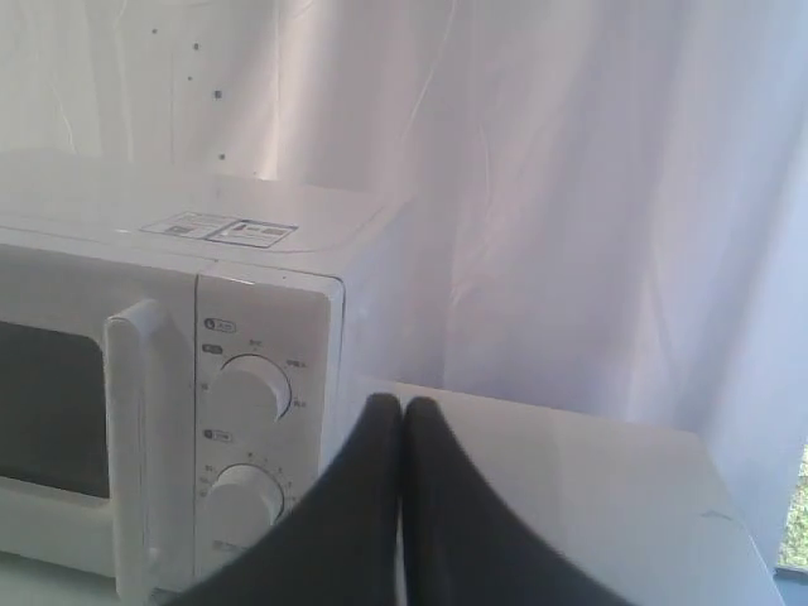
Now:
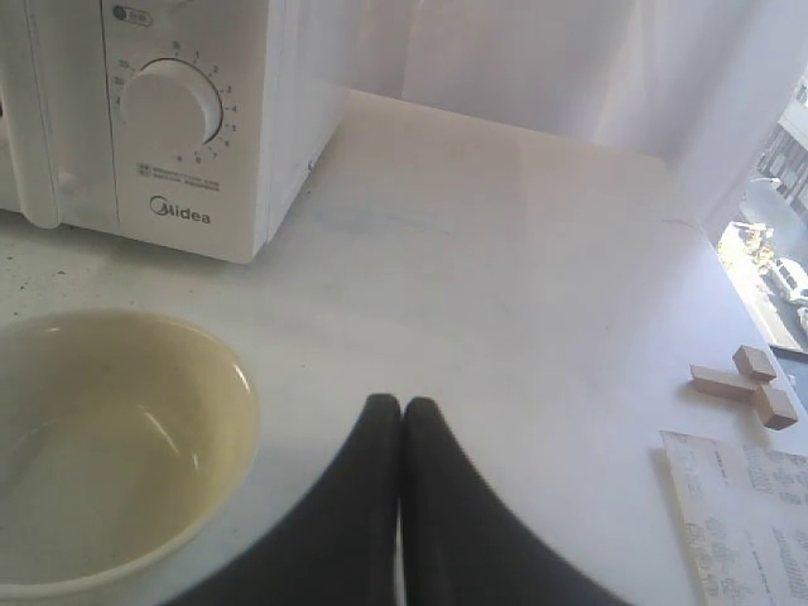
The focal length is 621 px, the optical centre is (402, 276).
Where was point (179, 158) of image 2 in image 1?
[247, 536]
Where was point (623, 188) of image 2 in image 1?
[658, 477]
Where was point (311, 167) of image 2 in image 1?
hidden
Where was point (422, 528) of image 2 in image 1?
on the gripper
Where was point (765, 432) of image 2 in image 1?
out of view
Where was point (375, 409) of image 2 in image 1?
on the gripper
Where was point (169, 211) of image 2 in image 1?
hidden
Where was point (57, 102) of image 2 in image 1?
[154, 500]
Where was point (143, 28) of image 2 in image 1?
[225, 444]
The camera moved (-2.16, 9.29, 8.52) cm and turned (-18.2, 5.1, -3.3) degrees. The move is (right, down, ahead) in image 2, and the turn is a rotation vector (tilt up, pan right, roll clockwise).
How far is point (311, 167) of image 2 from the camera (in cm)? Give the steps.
Match in image 1: hidden, so can't triangulate
Depth: about 50.9 cm
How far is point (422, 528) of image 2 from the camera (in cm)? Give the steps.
Match in image 1: it moves with the camera, so can't triangulate
Depth: about 7.5 cm
